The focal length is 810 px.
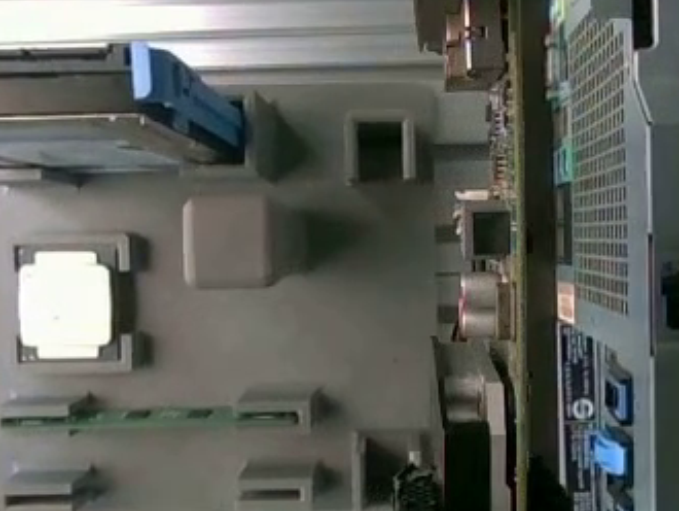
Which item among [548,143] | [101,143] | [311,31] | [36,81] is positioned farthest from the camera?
[311,31]

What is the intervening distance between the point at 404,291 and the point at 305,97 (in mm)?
106

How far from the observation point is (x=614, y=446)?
0.844 feet

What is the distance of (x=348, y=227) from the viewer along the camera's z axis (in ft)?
1.314

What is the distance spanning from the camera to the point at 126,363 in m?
0.398

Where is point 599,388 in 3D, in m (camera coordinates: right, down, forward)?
(0.125, 0.064, 0.376)

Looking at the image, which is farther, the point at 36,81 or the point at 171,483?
the point at 171,483

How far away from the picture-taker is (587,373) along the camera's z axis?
37.8 centimetres

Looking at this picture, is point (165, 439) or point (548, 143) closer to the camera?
point (548, 143)

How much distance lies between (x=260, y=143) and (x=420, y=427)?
0.517ft

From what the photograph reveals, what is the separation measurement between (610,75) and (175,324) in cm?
24.0

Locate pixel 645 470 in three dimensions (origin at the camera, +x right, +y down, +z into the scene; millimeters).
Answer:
(93, 65, 236)

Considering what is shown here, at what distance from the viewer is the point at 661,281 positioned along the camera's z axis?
0.742ft

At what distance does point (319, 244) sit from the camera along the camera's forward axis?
1.319 feet

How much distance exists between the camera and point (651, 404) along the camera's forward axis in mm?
228

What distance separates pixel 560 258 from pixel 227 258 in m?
0.172

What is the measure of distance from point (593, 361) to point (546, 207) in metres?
0.078

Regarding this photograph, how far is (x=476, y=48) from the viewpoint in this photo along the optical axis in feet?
0.468

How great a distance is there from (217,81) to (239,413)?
0.530 feet

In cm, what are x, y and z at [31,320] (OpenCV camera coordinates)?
(-14.2, 3.0, 39.6)

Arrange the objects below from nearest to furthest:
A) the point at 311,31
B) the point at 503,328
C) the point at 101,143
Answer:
the point at 503,328 < the point at 101,143 < the point at 311,31

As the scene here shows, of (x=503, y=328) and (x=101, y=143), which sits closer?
(x=503, y=328)

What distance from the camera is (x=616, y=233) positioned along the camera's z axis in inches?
10.51
